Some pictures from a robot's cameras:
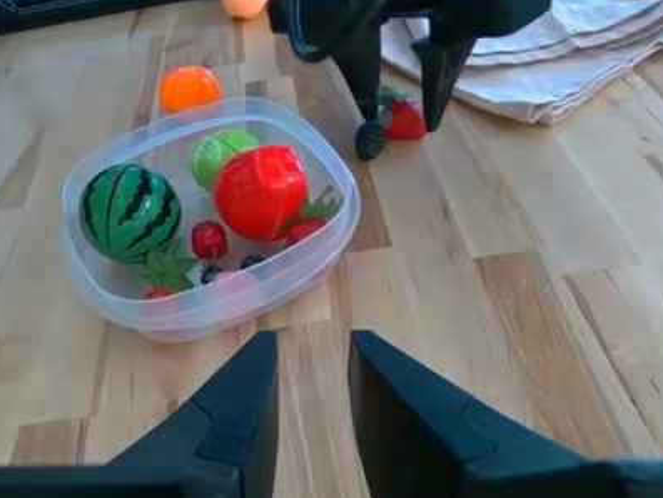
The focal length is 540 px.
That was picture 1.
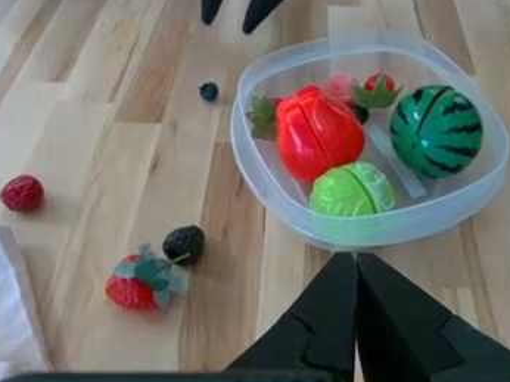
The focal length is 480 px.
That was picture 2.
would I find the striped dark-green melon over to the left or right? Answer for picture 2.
right
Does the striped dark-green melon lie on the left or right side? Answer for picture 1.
left
